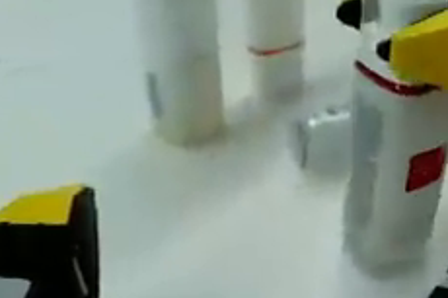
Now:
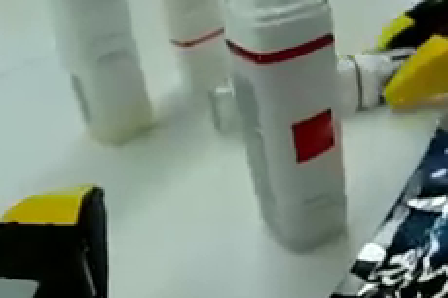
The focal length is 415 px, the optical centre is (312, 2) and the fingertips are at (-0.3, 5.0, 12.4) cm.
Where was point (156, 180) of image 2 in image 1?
[227, 189]
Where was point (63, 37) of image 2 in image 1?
[145, 31]
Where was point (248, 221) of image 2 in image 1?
[324, 242]
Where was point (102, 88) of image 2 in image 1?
[181, 89]
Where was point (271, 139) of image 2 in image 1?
[386, 168]
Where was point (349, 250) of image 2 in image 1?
[426, 278]
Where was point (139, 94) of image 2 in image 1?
[215, 99]
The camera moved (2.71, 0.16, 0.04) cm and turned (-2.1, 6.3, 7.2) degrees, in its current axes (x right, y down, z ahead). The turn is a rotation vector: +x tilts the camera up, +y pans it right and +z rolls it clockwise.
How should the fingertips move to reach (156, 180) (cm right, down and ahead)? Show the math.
In image 1: (227, 189)
Lens distortion: too large to triangulate
Depth by eye ≈ 18.0 cm
Right of the camera ≈ -7.7 cm
Down from the camera ≈ 8.7 cm
From the fingertips = (right, down, depth) − fingertips = (-7.7, 8.7, 18.0) − (-0.3, 5.0, 12.4) = (-7.4, 3.7, 5.6) cm
Between the fingers? no
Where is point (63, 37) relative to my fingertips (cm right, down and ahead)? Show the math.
In image 1: (145, 31)
Lens distortion: too large to triangulate
Depth by eye ≈ 19.5 cm
Right of the camera ≈ -13.5 cm
Down from the camera ≈ 1.9 cm
From the fingertips = (right, down, depth) − fingertips = (-13.5, 1.9, 19.5) − (-0.3, 5.0, 12.4) = (-13.2, -3.1, 7.1) cm
Between the fingers? no
